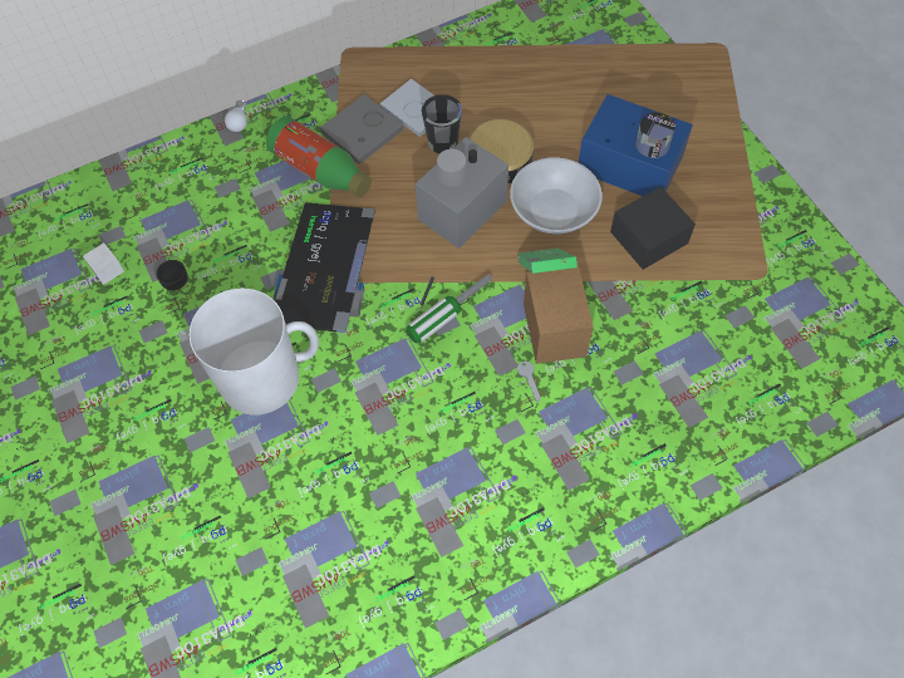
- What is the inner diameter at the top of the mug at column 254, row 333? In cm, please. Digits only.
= 9.7
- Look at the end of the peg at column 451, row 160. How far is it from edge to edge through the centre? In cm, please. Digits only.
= 3.4
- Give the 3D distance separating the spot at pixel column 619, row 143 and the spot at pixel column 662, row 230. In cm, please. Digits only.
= 12.4
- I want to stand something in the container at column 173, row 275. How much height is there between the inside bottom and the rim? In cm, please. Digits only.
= 1.2
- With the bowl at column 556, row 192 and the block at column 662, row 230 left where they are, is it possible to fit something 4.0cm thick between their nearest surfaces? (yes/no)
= no
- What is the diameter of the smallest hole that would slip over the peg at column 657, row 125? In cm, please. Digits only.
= 4.1
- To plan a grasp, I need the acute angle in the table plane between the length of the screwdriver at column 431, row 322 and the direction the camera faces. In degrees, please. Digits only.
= 51
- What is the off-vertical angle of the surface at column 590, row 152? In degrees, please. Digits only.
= 0
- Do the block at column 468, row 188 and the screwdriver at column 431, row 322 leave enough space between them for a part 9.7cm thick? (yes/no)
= no
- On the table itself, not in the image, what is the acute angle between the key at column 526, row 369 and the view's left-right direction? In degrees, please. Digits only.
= 64
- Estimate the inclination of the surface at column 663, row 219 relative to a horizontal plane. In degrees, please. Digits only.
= 0
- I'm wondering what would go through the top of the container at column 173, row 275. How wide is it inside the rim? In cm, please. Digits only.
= 3.2
